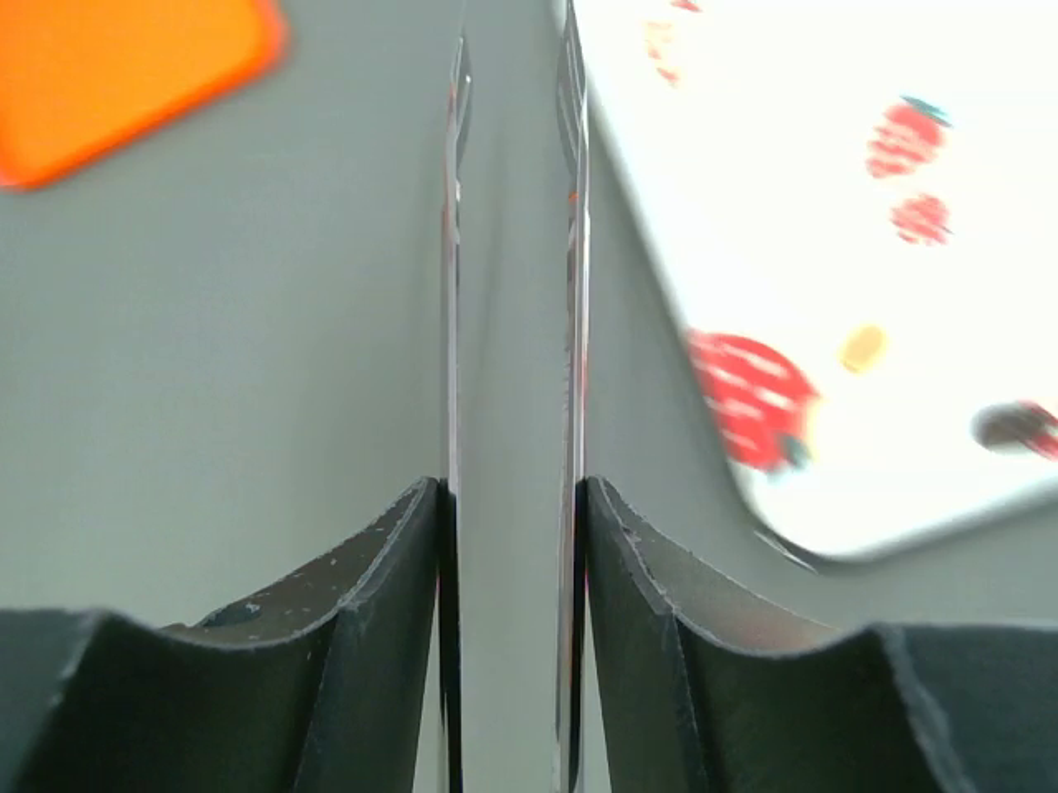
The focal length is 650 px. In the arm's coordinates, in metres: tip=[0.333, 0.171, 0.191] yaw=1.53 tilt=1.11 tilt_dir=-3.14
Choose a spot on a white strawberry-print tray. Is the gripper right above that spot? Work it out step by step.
White strawberry-print tray: pixel (838, 166)
Where the gripper would land: (546, 525)
Error right in the picture ≈ 0.155 m
Error up in the picture ≈ 0.185 m
Picture right, in the arm's axes = (cos(yaw), sin(yaw)) = (cos(1.53), sin(1.53)) = (0.041, 0.999)
Picture up, in the arm's axes = (-sin(yaw), cos(yaw)) = (-0.999, 0.041)
Move = error right × picture right + error up × picture up = 0.155 × (0.041, 0.999) + 0.185 × (-0.999, 0.041) = (-0.178, 0.162) m
Target = tip + move = (0.333, 0.171) + (-0.178, 0.162) = (0.155, 0.333) m
Length of the move = √((-0.178)² + 0.162²) = 0.241 m
Lined up (within 0.02 m)? 0.241 ≥ 0.02, so no
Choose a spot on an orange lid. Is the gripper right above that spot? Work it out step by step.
Orange lid: pixel (96, 73)
Where the gripper would land: (546, 525)
Error right in the picture ≈ -0.267 m
Error up in the picture ≈ 0.262 m
Picture right, in the arm's axes = (cos(yaw), sin(yaw)) = (cos(1.53), sin(1.53)) = (0.041, 0.999)
Picture up, in the arm's axes = (-sin(yaw), cos(yaw)) = (-0.999, 0.041)
Move = error right × picture right + error up × picture up = -0.267 × (0.041, 0.999) + 0.262 × (-0.999, 0.041) = (-0.273, -0.256) m
Target = tip + move = (0.333, 0.171) + (-0.273, -0.256) = (0.060, -0.085) m
Length of the move = √((-0.273)² + (-0.256)²) = 0.374 m
Lined up (within 0.02 m)? 0.374 ≥ 0.02, so no
